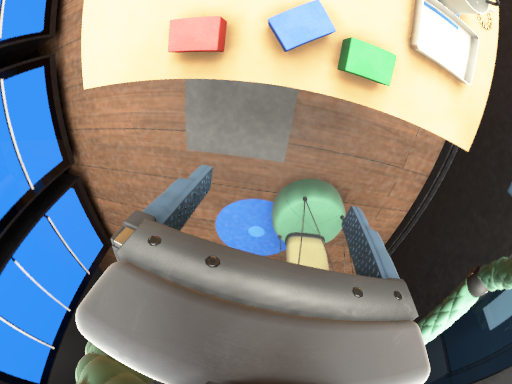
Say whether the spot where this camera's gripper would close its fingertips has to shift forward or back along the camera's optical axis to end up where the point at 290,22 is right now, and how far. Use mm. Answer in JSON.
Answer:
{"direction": "forward", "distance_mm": 58}

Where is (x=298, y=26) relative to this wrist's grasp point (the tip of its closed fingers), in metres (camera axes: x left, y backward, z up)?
(-0.041, -0.061, 0.241)

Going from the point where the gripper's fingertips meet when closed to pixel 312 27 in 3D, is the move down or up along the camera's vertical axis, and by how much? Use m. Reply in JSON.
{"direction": "up", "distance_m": 0.241}

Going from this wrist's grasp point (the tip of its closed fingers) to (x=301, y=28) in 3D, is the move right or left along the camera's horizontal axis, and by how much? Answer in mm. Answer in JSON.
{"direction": "right", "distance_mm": 46}

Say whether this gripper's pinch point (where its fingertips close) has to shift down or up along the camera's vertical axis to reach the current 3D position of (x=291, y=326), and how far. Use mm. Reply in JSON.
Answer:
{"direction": "down", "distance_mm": 31}

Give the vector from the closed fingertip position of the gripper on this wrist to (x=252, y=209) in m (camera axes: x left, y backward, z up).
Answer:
(0.047, -1.398, -0.132)

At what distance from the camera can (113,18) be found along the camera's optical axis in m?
0.219

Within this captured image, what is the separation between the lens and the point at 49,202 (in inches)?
40.74

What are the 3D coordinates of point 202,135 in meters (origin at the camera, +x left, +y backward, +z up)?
(0.338, -1.197, 0.357)

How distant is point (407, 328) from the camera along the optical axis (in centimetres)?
4.3

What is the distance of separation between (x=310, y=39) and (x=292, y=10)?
0.053 meters

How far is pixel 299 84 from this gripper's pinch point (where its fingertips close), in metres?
0.250

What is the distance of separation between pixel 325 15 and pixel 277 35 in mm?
81

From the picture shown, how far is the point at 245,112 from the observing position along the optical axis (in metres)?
1.092

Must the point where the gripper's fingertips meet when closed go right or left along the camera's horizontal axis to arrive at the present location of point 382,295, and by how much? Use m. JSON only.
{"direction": "right", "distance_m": 0.027}

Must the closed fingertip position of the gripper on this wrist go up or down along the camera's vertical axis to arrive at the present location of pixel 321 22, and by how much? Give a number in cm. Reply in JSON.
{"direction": "up", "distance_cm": 24.8}

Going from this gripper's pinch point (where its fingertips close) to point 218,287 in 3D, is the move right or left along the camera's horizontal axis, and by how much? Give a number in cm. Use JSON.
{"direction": "left", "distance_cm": 3.0}

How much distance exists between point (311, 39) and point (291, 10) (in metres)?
0.054

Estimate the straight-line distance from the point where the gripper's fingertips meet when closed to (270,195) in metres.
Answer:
1.306

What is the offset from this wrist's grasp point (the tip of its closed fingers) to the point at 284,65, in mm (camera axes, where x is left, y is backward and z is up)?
(-29, -136, 217)
